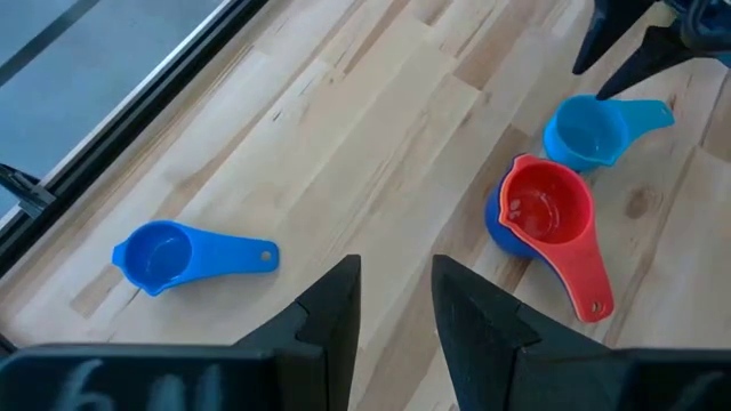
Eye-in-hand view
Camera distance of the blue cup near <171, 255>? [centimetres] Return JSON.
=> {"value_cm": 34.0}
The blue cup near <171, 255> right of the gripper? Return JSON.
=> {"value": false}
